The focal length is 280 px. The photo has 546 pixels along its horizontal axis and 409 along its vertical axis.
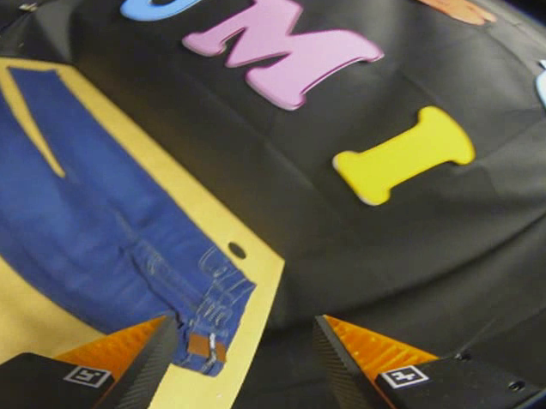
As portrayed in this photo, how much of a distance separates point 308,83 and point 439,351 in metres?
0.929

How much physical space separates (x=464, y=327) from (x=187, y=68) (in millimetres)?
1078

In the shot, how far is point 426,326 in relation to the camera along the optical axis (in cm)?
63.0

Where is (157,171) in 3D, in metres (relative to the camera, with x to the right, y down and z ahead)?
(-0.254, -0.087, 0.561)

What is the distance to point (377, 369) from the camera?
0.253 ft

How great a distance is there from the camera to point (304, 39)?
1.493 ft

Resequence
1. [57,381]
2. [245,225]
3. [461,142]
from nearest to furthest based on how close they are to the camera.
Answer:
[57,381]
[461,142]
[245,225]

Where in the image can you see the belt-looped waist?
[209, 315]

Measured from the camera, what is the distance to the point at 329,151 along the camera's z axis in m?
0.540

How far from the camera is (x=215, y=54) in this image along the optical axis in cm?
49.0

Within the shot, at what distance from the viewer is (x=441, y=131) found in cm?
48.8

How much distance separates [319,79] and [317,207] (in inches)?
12.22

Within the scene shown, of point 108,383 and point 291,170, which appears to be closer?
point 108,383

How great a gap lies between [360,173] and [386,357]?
1.649 feet

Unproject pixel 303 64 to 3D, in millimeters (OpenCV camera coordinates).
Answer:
(68, -317, 477)

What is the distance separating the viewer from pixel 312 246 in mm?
638

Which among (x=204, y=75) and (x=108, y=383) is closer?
(x=108, y=383)

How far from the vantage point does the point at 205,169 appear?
617mm
